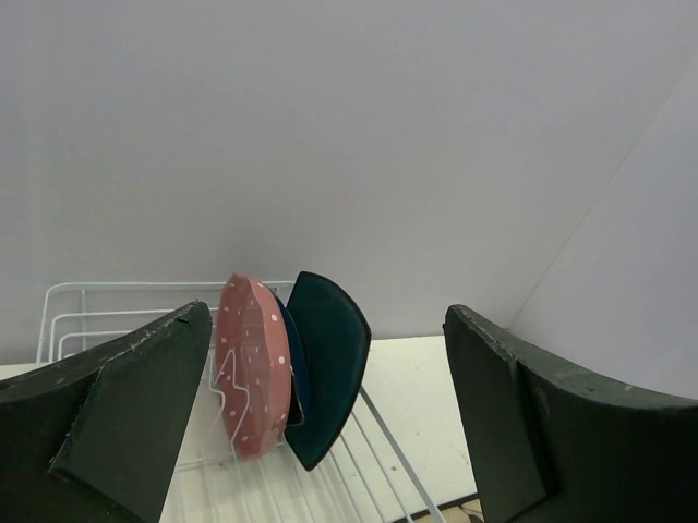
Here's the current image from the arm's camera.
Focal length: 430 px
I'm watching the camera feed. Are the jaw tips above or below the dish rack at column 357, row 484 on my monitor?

above

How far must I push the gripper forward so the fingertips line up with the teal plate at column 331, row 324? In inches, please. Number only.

6

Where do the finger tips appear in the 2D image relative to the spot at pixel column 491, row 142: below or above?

below

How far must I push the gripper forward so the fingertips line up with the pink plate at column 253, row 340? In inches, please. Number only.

5

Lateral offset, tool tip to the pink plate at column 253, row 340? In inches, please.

3 to the left

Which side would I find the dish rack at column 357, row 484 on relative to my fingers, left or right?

right

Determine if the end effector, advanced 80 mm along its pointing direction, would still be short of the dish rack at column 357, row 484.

no

